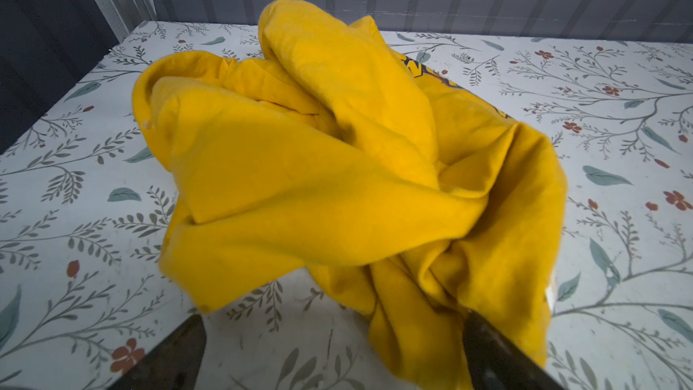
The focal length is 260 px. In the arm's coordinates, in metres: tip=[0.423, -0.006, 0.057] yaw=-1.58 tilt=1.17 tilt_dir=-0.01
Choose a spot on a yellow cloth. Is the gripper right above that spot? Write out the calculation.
Yellow cloth: at (344, 167)
Spot straight below the gripper: (330, 353)
Error right in the image: about 0.005 m
Error up in the image: about 0.043 m
Image right, in the arm's axes = (cos(yaw), sin(yaw)) = (cos(-1.58), sin(-1.58)) = (-0.009, -1.000)
Image up, in the arm's axes = (-sin(yaw), cos(yaw)) = (1.000, -0.009)
Move = error right * image right + error up * image up = 0.005 * (-0.009, -1.000) + 0.043 * (1.000, -0.009) = (0.043, -0.005) m
Target = tip + move = (0.423, -0.006) + (0.043, -0.005) = (0.466, -0.011) m
Length of the move = sqrt(0.043^2 + (-0.005)^2) = 0.043 m
Lined up (within 0.02 m)? 0.043 >= 0.02, so no
